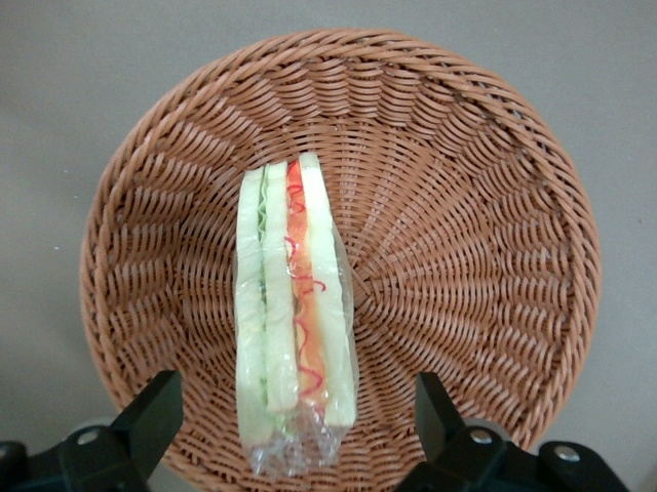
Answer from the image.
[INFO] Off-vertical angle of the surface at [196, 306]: 87°
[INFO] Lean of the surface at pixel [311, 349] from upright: 47°
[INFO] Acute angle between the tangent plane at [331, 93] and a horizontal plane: 63°
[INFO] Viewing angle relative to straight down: 10°
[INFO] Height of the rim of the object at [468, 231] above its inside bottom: 1.8in
